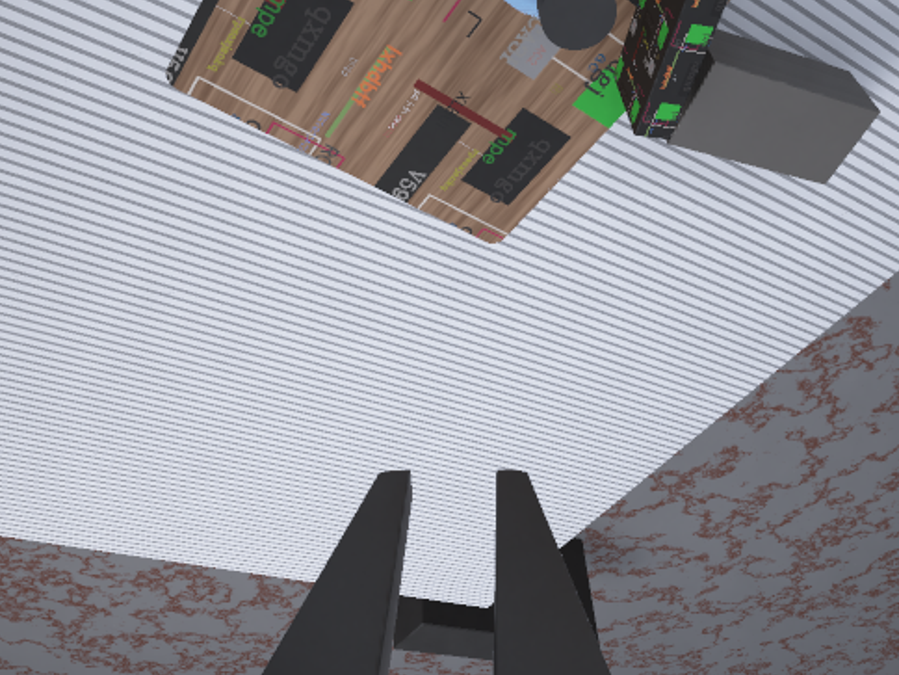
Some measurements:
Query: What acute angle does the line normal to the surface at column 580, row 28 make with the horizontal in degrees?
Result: 90°.
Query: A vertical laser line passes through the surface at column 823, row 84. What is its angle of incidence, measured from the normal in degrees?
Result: 90°.
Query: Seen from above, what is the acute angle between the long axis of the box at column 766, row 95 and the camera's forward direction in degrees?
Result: 72°.
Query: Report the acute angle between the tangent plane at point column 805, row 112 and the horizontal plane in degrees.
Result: 0°.
